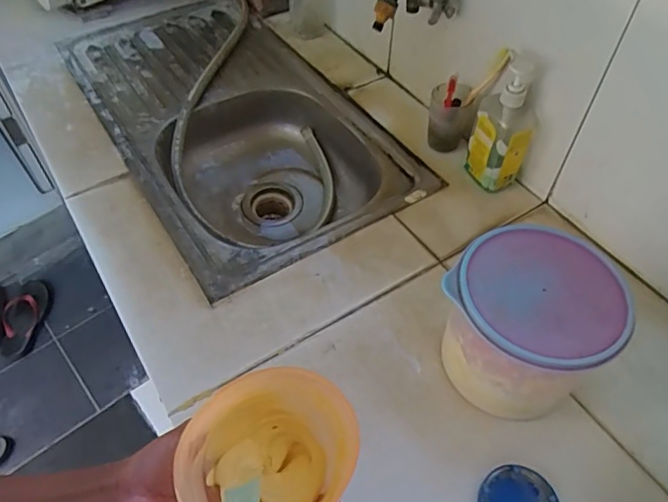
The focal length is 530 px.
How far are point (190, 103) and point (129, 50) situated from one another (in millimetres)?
242

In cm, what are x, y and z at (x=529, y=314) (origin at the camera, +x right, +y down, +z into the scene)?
(18.7, 6.0, 50.4)

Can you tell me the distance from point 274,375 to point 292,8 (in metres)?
0.929

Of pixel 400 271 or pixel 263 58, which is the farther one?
pixel 263 58

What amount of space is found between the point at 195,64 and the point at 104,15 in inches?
11.78

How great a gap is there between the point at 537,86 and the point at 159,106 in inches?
24.75

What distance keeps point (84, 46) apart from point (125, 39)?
8.3 centimetres

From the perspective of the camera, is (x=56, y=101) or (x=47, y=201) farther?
(x=47, y=201)

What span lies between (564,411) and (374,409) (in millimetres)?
212

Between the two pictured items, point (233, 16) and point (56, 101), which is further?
point (233, 16)

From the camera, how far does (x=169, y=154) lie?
0.899 meters

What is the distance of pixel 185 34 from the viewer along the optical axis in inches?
44.00

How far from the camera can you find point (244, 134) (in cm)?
101.0

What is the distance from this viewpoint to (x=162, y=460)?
38.3 cm

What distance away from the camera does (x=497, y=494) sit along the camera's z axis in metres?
0.536

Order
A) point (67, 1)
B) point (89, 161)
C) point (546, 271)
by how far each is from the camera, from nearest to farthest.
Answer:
point (546, 271), point (89, 161), point (67, 1)

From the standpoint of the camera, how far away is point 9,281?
169.1 centimetres

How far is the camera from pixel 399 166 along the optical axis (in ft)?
2.811

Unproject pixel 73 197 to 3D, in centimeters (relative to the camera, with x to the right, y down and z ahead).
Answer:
(-39.1, -8.1, 79.0)

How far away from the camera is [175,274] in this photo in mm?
704

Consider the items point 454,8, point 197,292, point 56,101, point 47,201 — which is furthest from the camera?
point 47,201

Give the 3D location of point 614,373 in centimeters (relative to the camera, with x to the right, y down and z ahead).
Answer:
(33.5, 14.6, 62.7)

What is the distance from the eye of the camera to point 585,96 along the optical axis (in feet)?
2.180
